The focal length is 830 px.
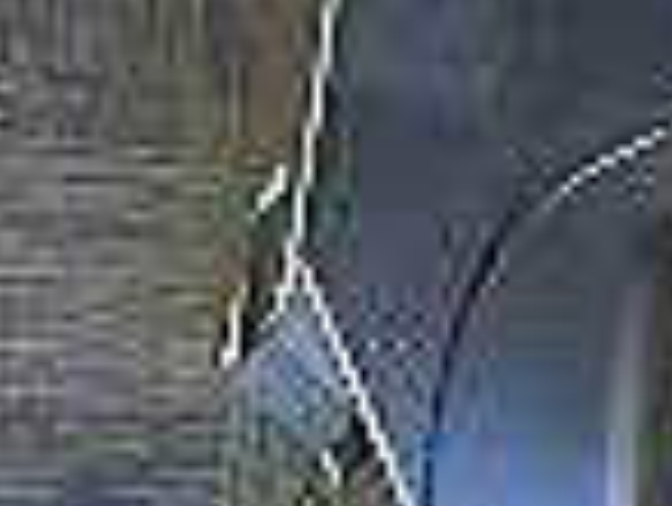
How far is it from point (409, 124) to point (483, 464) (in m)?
0.183

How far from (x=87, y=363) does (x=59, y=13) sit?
0.278m

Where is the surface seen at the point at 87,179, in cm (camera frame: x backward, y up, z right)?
(-67.5, 5.8, -19.7)

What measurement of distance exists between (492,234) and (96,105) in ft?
1.243

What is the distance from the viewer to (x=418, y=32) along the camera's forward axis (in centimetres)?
44.8

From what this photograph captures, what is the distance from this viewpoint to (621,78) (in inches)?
18.67

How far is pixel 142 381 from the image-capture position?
26.66 inches

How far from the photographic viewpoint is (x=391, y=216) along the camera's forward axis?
1.412ft

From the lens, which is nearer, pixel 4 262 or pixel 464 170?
pixel 464 170

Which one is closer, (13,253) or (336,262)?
(336,262)

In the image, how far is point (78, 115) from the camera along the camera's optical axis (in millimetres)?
676

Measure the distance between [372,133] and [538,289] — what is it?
122 mm

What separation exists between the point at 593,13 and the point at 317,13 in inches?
6.37

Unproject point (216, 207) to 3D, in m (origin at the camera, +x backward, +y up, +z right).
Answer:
(-0.697, 0.038, -0.098)

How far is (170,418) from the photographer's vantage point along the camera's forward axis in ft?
2.233

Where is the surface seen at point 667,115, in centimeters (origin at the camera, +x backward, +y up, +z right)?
(-47.7, 8.1, 19.4)

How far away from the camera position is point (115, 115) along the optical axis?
2.236ft

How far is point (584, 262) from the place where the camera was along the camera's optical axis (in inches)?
17.69

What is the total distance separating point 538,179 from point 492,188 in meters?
0.028

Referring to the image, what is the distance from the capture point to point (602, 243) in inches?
17.84

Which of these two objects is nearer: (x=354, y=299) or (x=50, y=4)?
(x=354, y=299)
